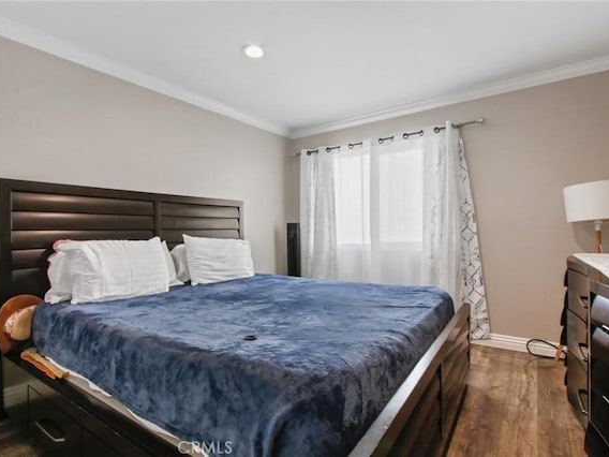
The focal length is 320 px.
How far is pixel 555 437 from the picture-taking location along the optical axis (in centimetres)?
169

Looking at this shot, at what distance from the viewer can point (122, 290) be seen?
2119mm

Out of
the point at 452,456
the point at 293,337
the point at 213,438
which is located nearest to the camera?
the point at 213,438

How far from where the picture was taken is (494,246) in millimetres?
3097

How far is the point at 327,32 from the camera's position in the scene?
7.48 ft

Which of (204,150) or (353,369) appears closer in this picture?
(353,369)

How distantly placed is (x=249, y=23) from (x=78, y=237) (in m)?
1.96

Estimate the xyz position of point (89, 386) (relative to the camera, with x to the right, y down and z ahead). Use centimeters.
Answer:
(-97, 71, 146)

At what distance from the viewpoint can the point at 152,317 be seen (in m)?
1.64

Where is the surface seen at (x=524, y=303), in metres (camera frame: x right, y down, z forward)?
(2.06, 0.70, 2.95)

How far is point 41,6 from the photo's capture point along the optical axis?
202 cm

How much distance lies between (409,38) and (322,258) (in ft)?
8.43

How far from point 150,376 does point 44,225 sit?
1.67 m

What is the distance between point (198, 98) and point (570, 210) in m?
3.50

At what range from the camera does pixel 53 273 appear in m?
2.08

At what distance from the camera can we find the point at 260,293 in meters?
2.30

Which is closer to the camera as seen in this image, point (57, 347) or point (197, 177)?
point (57, 347)

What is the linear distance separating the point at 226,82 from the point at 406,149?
202 centimetres

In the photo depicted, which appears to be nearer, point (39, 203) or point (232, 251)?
point (39, 203)

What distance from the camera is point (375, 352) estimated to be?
3.87 feet

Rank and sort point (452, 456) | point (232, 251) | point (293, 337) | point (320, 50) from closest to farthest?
1. point (293, 337)
2. point (452, 456)
3. point (320, 50)
4. point (232, 251)

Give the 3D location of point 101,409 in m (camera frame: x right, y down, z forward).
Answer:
(-0.84, 0.75, 1.33)

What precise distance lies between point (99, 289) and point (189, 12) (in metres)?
1.85
